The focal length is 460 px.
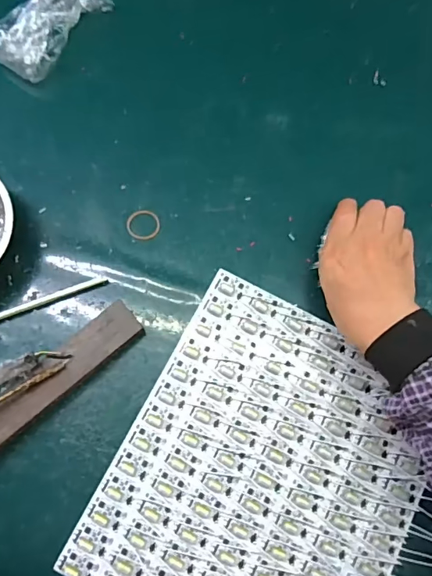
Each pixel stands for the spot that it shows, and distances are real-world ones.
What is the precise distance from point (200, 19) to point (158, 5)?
0.160 feet

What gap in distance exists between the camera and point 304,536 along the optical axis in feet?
1.187

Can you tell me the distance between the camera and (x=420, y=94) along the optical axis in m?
0.509

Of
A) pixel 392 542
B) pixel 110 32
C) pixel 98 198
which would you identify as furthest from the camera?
pixel 110 32

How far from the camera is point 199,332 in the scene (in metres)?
0.413

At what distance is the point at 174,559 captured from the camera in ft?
1.153

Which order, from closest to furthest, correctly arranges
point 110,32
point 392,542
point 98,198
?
point 392,542
point 98,198
point 110,32

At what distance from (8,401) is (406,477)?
346mm

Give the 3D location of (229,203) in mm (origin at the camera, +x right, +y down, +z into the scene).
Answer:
(12, -80, 454)

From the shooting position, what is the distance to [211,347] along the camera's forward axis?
0.409 metres

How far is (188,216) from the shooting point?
447 mm

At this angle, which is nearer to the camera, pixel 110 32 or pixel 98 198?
pixel 98 198

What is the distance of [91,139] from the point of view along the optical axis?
18.44 inches

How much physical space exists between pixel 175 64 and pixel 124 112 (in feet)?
0.251

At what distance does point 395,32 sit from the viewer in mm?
527

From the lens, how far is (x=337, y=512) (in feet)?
1.210

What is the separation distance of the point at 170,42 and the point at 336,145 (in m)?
0.206

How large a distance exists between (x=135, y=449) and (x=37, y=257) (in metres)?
0.202

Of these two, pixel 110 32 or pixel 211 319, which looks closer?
pixel 211 319

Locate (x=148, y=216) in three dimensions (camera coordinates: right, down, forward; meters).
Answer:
(-0.066, -0.067, 0.446)

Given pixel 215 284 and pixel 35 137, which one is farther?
pixel 35 137

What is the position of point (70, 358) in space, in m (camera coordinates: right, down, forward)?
(-0.126, 0.062, 0.388)

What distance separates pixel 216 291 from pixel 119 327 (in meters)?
0.095
